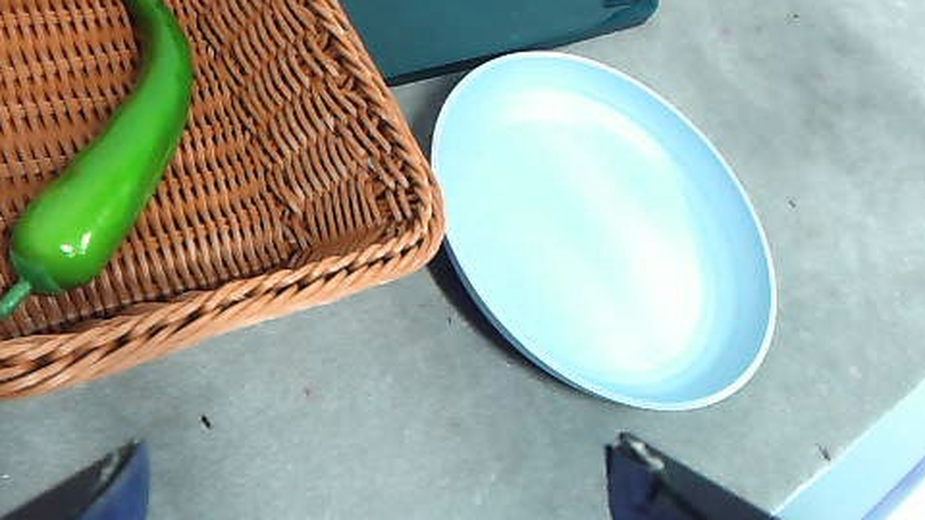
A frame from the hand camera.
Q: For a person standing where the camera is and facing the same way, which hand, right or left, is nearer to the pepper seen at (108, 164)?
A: left
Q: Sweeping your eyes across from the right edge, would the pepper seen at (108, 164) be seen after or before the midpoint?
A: after
